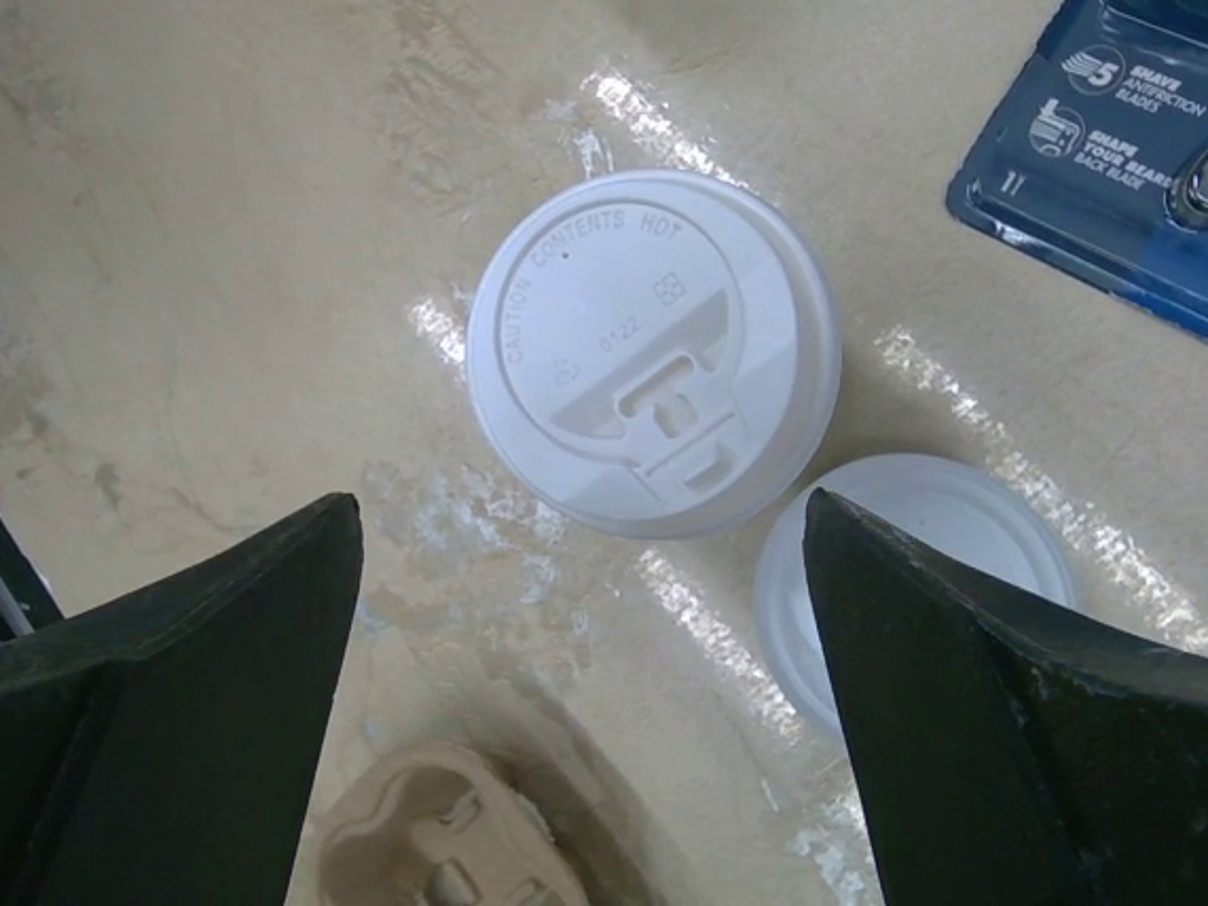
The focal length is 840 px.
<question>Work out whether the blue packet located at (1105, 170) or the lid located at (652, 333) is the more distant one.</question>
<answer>The blue packet is deeper.</answer>
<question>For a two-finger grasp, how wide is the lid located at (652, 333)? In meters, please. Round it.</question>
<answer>Something like 0.09 m.</answer>
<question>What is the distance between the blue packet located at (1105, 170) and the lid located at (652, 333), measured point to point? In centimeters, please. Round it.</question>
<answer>It's about 17 cm.</answer>
